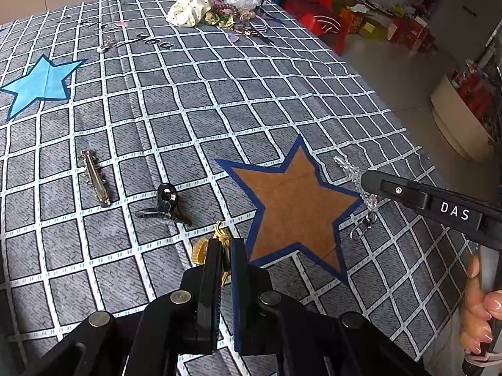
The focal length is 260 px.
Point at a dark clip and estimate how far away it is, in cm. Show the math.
Position in the image: (166, 209)
Endpoints: (163, 219), (168, 183)
Apparent size = sqrt((168 - 163)^2 + (219 - 183)^2) = 36 px
True size ≈ 2.8 cm
Depth = focal length * true size / apparent size = 260 * 2.8 / 36 = 20.2 cm
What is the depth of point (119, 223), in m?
0.19
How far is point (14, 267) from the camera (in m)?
0.15
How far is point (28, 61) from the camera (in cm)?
27.0
